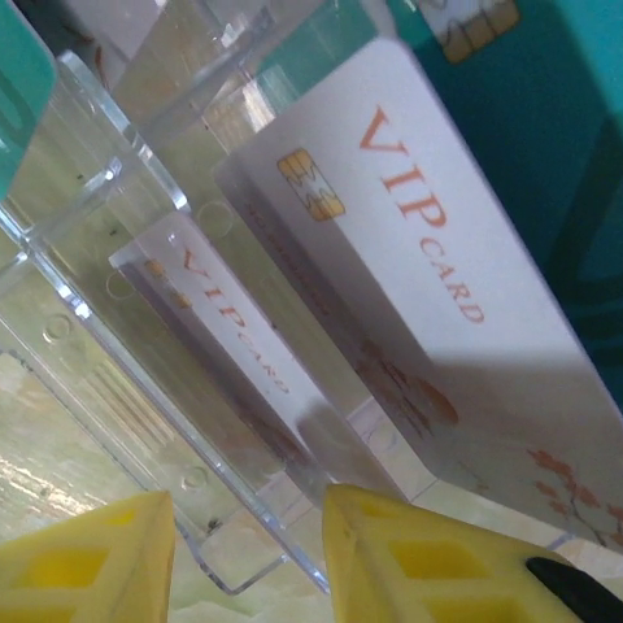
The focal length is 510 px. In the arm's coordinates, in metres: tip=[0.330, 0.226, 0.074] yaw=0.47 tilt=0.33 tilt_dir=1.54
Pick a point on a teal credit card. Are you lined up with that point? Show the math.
Teal credit card: at (5, 83)
Spot straight below the gripper: (213, 405)
Offset right in the picture ≈ -0.037 m
Offset up in the picture ≈ 0.074 m
Picture right, in the arm's axes = (cos(yaw), sin(yaw)) = (cos(0.47), sin(0.47)) = (0.892, 0.453)
Picture up, in the arm's axes = (-sin(yaw), cos(yaw)) = (-0.453, 0.892)
Move = offset right × picture right + offset up × picture up = -0.037 × (0.892, 0.453) + 0.074 × (-0.453, 0.892) = (-0.067, 0.049) m
Goal = tip + move = (0.330, 0.226) + (-0.067, 0.049) = (0.263, 0.275) m
Distance to move = √((-0.067)² + 0.049²) = 0.083 m
Lined up (within 0.02 m)? 0.083 ≥ 0.02, so no
